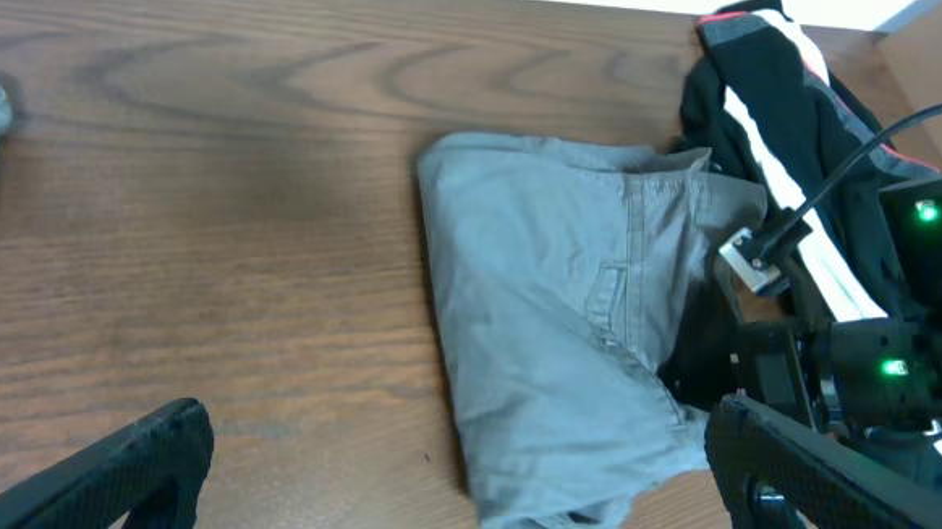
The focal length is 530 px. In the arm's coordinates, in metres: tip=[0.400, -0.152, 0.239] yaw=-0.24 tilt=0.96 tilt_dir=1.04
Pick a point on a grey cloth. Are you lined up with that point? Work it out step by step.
Grey cloth: at (575, 228)
Where the gripper would land if lowered straight down: (296, 466)
Gap right in the image ≈ 0.168 m
Gap up in the image ≈ 0.163 m
Image right, in the arm's axes = (cos(yaw), sin(yaw)) = (cos(-0.24), sin(-0.24)) = (0.971, -0.238)
Image up, in the arm's axes = (-sin(yaw), cos(yaw)) = (0.238, 0.971)
Move = gap right × image right + gap up × image up = 0.168 × (0.971, -0.238) + 0.163 × (0.238, 0.971) = (0.202, 0.118) m
New position = tip + move = (0.400, -0.152) + (0.202, 0.118) = (0.602, -0.034) m
Length of the move = √(0.202² + 0.118²) = 0.234 m
Lined up (within 0.02 m)? 0.234 ≥ 0.02, so no
